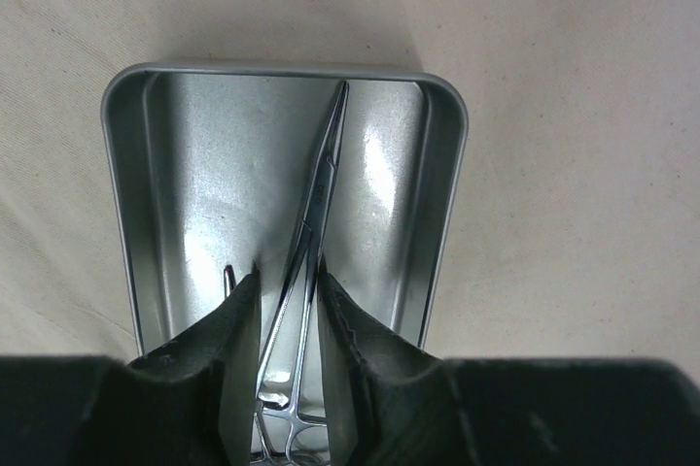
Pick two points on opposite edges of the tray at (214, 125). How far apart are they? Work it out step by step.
Real size ~ 10.2 cm
Opposite edges: (118, 209), (451, 201)
Size in pixels = sqrt((451 - 118)**2 + (209 - 201)**2) = 333 px
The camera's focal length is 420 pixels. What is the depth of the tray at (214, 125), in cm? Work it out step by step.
Depth = focal length * real size / size in pixels = 420 * 10.2 / 333 = 12.9 cm
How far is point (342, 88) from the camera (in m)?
0.12
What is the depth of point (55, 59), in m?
0.12
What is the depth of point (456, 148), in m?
0.12
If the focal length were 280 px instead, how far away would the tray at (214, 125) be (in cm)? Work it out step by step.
Depth = focal length * real size / size in pixels = 280 * 10.2 / 333 = 8.6 cm
